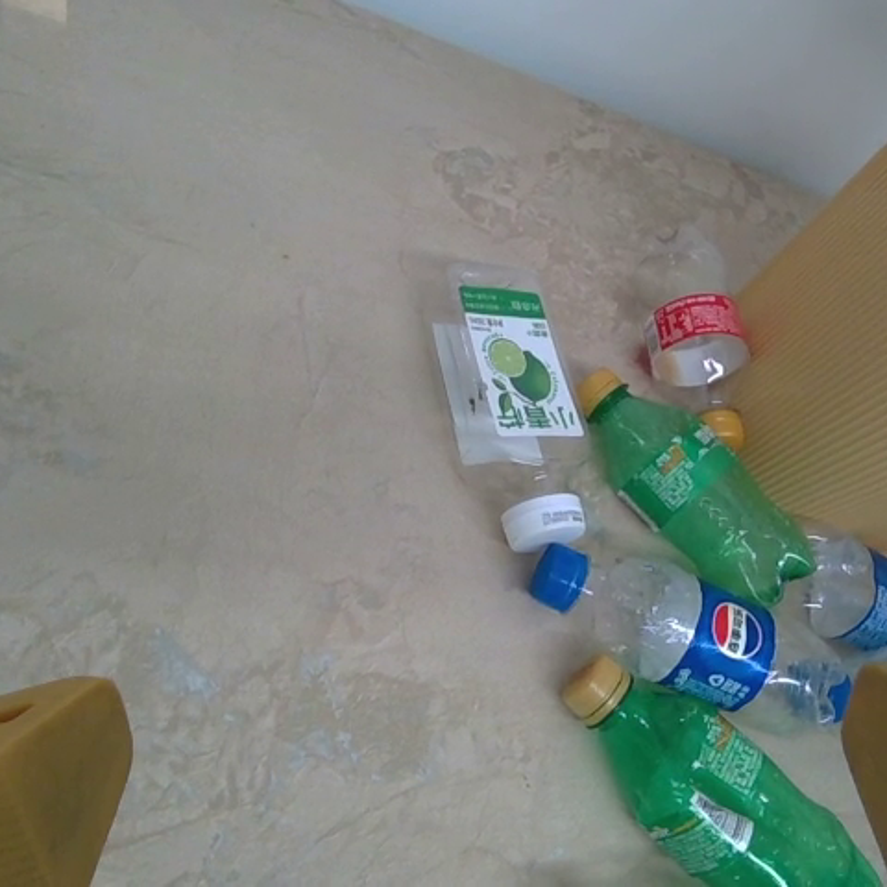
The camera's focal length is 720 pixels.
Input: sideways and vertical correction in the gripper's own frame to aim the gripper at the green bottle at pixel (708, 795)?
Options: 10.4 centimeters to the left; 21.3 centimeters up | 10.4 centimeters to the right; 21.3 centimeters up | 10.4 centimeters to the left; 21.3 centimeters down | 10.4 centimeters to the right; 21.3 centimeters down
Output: 10.4 centimeters to the right; 21.3 centimeters down
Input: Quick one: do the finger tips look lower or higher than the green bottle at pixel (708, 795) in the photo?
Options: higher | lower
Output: higher
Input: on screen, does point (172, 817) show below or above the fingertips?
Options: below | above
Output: below
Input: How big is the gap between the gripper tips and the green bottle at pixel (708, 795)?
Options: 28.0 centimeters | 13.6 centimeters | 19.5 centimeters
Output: 28.0 centimeters
